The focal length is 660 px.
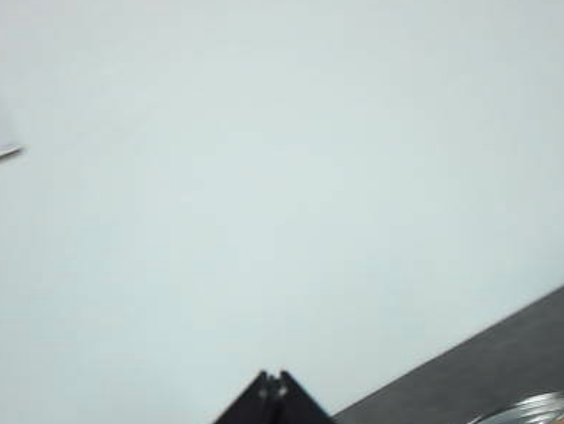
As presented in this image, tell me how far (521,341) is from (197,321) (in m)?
0.485

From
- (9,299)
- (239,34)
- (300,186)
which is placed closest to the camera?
(9,299)

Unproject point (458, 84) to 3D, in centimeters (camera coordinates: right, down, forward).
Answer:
(23.2, -16.6, 88.4)

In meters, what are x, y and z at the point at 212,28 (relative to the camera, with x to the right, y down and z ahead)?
(-0.079, -0.206, 0.760)

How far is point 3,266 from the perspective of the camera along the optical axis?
2.307 ft

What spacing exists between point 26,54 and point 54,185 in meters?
0.135

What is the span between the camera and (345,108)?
834 millimetres

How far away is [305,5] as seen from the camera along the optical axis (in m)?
0.795

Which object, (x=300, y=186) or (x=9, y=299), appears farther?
(x=300, y=186)

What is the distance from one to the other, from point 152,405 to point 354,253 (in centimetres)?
32.4

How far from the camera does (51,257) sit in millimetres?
722

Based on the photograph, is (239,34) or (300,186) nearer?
(239,34)

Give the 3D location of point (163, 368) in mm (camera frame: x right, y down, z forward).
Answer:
(-147, 192, 798)

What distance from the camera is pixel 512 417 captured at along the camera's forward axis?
55.6 cm

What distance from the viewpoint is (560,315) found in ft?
3.264

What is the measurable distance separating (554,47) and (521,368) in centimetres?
44.1

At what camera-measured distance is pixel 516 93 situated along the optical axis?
3.010 ft

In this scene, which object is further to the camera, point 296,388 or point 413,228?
point 413,228

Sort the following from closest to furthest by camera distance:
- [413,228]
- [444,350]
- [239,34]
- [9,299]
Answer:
[9,299]
[239,34]
[413,228]
[444,350]

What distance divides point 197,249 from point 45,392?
0.241 meters

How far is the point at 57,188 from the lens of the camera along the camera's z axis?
715 millimetres

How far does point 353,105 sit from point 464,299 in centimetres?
33.6

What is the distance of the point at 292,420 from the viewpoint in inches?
4.23
